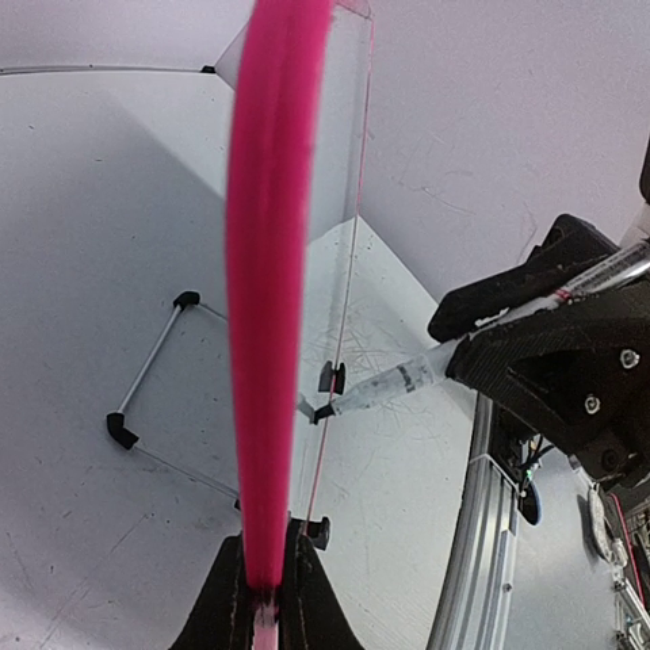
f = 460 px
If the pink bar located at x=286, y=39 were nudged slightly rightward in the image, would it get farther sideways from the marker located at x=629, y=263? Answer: no
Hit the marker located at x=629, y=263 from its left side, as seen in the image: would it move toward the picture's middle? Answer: no
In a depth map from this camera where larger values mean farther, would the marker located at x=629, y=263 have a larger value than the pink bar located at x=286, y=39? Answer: yes
